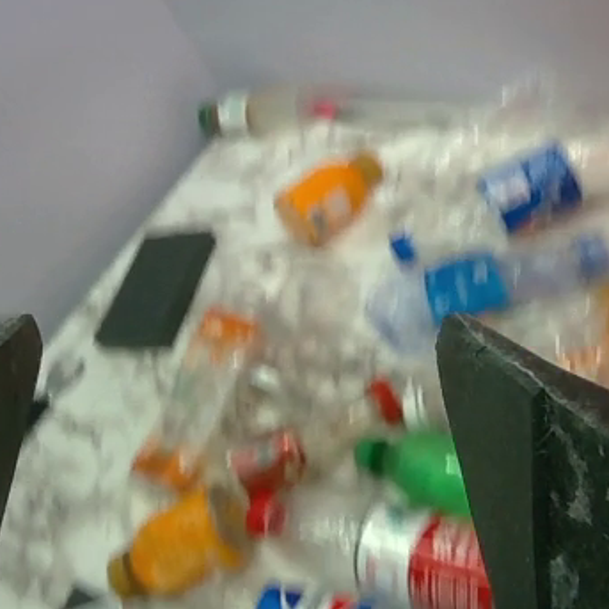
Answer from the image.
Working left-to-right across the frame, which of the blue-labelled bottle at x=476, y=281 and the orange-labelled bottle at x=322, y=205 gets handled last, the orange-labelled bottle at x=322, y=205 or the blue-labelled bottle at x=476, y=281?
The blue-labelled bottle.
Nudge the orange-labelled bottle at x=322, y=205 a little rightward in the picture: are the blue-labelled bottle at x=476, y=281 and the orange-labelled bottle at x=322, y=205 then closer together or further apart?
Closer together.
